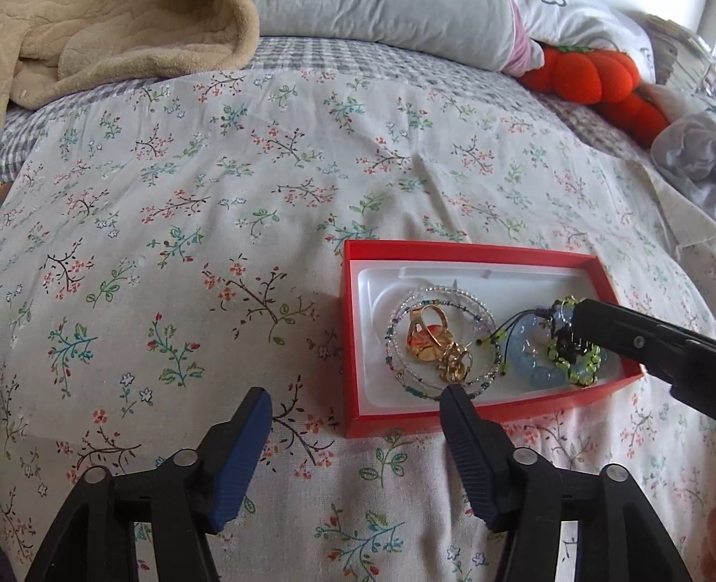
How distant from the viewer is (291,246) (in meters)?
0.232

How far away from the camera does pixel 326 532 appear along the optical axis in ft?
0.454

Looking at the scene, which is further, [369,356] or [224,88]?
[224,88]

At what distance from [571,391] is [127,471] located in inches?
9.37

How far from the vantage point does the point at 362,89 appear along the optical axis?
33.3 cm

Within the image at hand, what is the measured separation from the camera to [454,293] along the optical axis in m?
0.184

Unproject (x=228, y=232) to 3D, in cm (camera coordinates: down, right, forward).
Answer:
(-5.1, -9.7, 23.0)

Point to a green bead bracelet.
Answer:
[576,371]

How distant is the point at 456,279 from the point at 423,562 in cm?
16.5

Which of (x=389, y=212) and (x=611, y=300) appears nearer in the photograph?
(x=611, y=300)

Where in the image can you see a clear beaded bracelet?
(402, 309)

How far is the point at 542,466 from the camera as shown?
65 millimetres

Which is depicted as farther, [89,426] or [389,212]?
[389,212]

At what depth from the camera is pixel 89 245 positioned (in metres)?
0.200

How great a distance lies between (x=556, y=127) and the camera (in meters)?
0.394

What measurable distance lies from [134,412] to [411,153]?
35.3 cm

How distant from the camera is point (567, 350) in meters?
0.161

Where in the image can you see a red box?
(349, 332)

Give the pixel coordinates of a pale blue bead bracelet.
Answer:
[532,359]

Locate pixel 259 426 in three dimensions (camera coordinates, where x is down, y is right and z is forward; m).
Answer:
(0.040, -0.032, 0.096)

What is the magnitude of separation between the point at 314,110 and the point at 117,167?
0.791 ft
